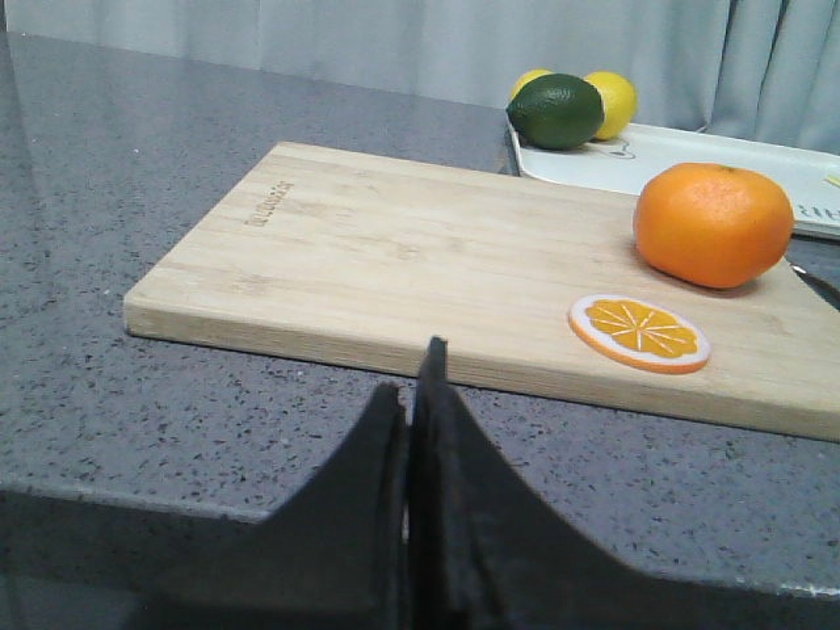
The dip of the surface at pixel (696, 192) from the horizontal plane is 42°.
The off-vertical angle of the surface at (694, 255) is 9°.
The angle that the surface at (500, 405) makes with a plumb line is 90°.
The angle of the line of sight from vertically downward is 60°.
